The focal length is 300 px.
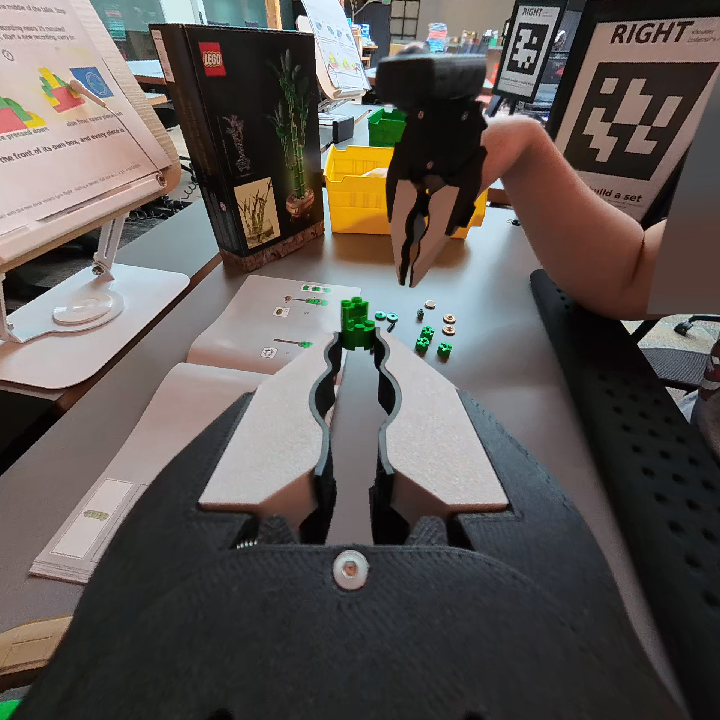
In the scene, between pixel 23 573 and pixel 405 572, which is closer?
pixel 405 572

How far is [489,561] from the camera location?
2.01 inches

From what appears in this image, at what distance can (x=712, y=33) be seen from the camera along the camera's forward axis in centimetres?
41.5

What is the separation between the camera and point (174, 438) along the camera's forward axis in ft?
0.897

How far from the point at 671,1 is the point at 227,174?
659 mm

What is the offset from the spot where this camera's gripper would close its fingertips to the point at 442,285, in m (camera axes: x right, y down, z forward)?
(0.131, -0.103, 0.324)

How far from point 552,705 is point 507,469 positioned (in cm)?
3.9

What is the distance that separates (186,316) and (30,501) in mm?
233

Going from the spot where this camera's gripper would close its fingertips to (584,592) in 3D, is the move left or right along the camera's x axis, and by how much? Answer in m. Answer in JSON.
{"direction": "right", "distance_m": 0.038}

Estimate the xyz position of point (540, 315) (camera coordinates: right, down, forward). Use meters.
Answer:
(0.260, -0.063, 0.435)

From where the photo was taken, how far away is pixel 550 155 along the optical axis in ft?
0.990

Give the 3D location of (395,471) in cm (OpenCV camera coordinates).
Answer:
(0.8, 2.6, 7.1)

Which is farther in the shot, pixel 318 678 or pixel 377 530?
pixel 377 530

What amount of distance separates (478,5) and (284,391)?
7.718m

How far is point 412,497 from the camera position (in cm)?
6.8

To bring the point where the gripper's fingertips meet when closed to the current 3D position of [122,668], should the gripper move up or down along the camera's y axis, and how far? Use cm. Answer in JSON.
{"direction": "down", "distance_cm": 5.6}

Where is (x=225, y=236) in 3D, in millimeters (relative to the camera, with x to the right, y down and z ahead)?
(-202, -184, 452)

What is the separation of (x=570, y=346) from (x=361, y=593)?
41.1cm

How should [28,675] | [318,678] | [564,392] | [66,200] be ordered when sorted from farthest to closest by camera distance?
[564,392] > [66,200] > [28,675] > [318,678]

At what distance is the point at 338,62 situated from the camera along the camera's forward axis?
3.744 ft

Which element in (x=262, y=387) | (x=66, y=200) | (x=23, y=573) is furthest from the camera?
(x=66, y=200)

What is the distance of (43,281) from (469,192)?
89.60 inches

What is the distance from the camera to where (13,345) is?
34.0 cm

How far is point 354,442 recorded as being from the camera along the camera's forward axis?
0.928 feet

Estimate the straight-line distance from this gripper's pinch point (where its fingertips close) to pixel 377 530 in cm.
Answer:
16.7

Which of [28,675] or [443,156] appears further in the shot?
[443,156]

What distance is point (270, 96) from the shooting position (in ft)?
1.256
